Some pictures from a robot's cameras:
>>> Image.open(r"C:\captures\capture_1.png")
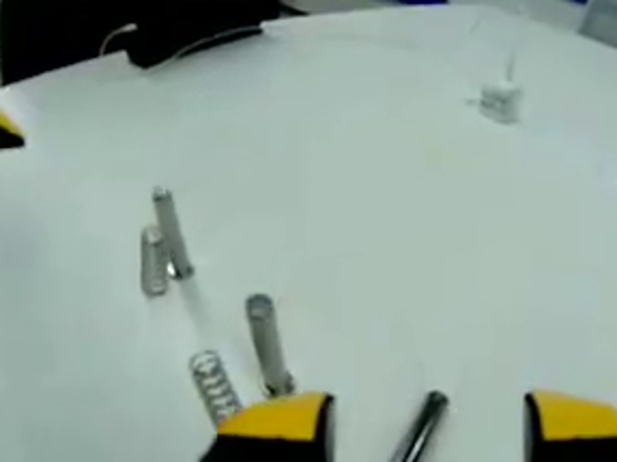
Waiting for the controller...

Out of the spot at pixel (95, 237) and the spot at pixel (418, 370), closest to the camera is the spot at pixel (418, 370).
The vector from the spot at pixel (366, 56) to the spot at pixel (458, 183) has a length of 33.9 centimeters.
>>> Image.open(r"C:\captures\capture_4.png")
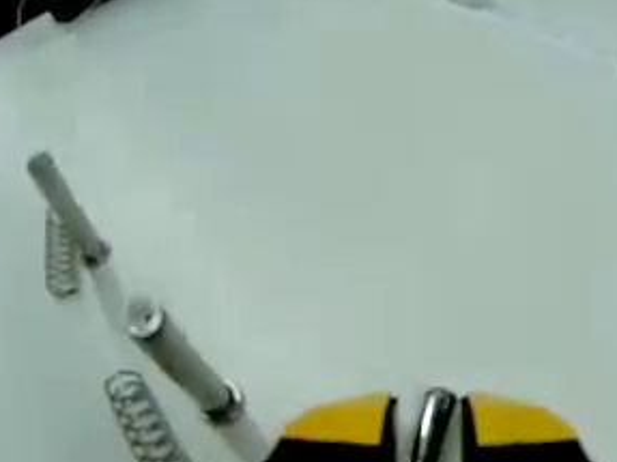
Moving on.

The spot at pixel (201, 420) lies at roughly 14.3 centimeters from the camera.
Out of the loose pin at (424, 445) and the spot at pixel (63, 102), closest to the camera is the loose pin at (424, 445).
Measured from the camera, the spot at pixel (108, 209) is 22.1 centimeters away.
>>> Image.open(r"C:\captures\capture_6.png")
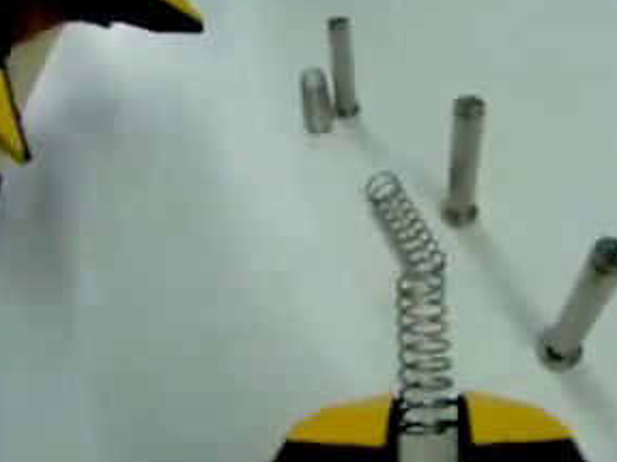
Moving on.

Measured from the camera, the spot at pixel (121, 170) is 25.3 centimeters away.
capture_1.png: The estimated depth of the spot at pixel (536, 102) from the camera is 46.9 centimeters.
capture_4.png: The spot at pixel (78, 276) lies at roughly 19.4 centimeters from the camera.
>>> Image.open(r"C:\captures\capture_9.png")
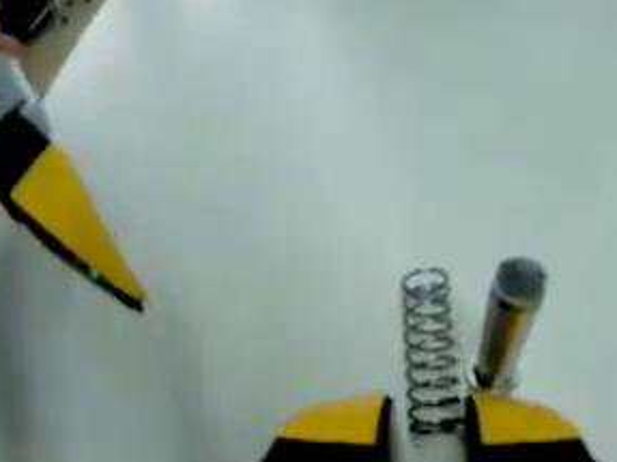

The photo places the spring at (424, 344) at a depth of 13.4 centimeters.
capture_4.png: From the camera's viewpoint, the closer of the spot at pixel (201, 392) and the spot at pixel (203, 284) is the spot at pixel (201, 392).
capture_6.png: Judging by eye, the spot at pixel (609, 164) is 19.5 centimeters from the camera.
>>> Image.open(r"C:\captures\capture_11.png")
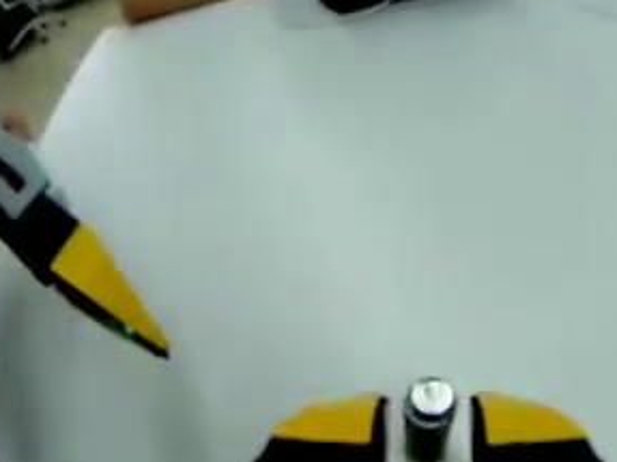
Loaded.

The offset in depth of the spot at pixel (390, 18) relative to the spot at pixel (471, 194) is 19.1 centimeters.
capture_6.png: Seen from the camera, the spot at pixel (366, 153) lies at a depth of 22.9 centimeters.
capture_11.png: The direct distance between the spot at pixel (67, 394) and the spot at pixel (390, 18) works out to 43.9 centimeters.
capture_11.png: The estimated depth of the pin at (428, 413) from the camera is 11.2 centimeters.
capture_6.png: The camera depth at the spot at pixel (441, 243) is 18.2 centimeters.
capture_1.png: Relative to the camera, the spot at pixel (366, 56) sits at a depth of 59.8 centimeters.
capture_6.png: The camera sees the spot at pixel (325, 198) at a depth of 21.1 centimeters.
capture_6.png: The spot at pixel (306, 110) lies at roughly 25.4 centimeters from the camera.
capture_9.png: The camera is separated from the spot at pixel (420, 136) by 19.7 centimeters.
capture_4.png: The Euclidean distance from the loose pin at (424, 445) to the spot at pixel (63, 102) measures 34.4 centimeters.
